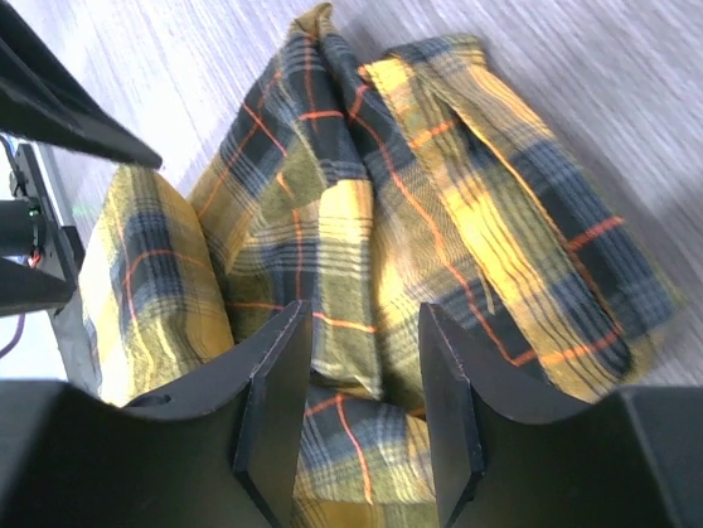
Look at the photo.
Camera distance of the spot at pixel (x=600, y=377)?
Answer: 16.3 cm
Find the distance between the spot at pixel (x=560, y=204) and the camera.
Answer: 15.9 cm
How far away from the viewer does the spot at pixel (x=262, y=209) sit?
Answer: 26.6 cm
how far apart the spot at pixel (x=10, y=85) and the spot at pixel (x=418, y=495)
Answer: 20.9 cm
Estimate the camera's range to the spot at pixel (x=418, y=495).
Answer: 19.7 cm
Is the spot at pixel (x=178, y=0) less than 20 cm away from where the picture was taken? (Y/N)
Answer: N
